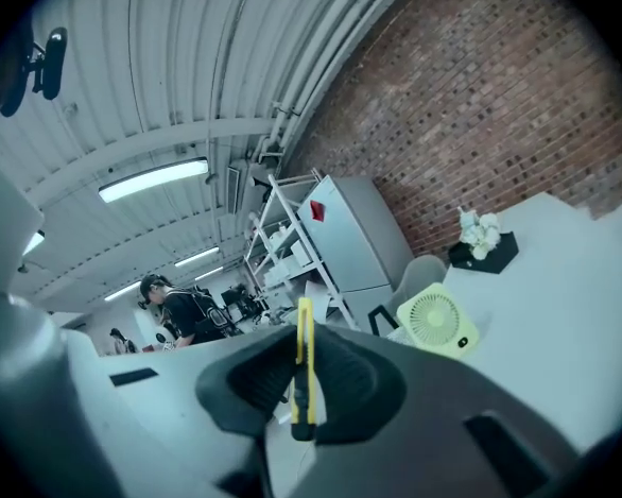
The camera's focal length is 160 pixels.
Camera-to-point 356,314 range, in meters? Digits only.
1.38
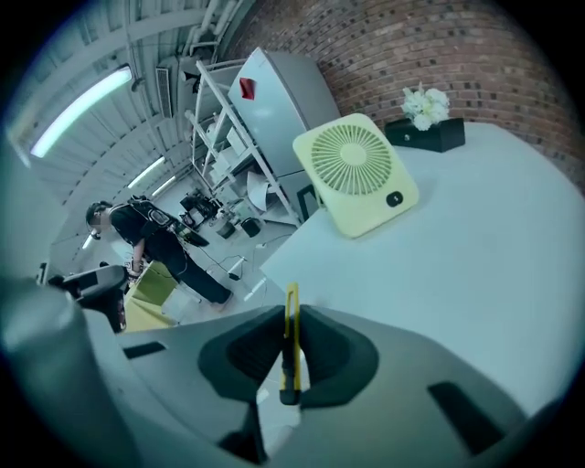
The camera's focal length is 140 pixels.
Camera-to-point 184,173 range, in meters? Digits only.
4.01
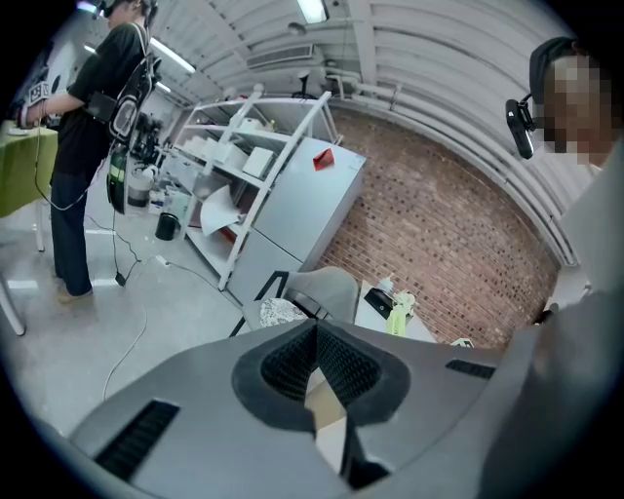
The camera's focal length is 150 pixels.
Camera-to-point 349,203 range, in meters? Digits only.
1.26
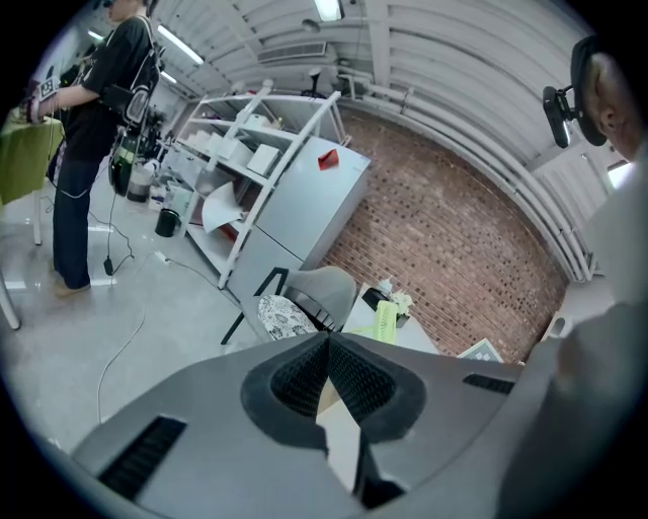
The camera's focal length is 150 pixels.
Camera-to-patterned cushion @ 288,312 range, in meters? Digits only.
0.83
